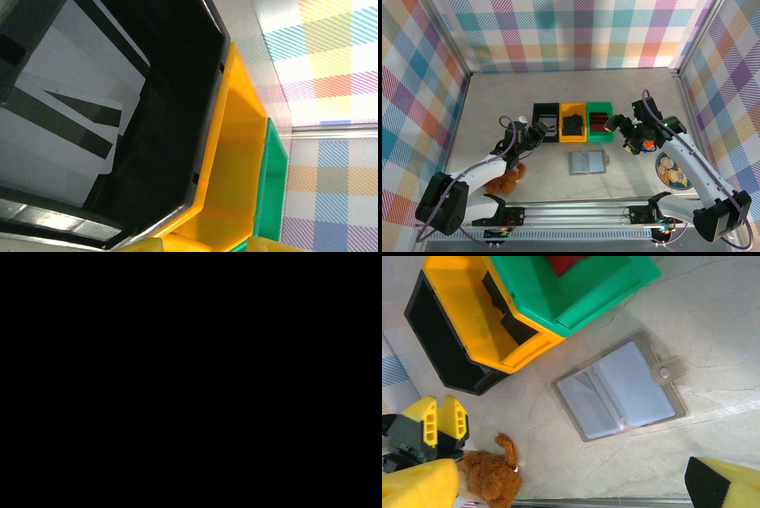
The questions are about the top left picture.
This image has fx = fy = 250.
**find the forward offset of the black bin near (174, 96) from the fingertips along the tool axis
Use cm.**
12.6

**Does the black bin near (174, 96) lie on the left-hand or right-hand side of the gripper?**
left

